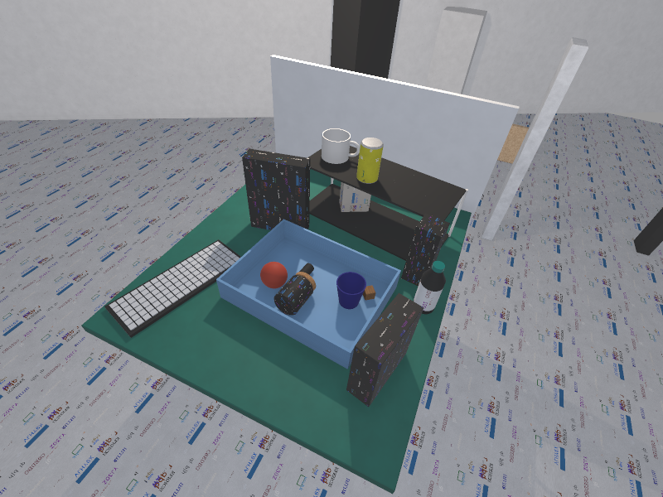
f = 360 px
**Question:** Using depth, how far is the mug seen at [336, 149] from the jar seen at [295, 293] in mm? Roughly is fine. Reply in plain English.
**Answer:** distance from the mug seen at [336, 149] to the jar seen at [295, 293] is roughly 488 mm

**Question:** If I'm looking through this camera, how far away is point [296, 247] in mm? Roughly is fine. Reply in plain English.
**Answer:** The camera's distance to point [296, 247] comes out to 1140 mm.

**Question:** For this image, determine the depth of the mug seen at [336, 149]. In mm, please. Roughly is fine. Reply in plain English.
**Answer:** The mug seen at [336, 149] lies at roughly 1123 mm from the camera.

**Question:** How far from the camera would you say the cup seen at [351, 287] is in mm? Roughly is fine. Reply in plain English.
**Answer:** The cup seen at [351, 287] lies at roughly 997 mm from the camera.

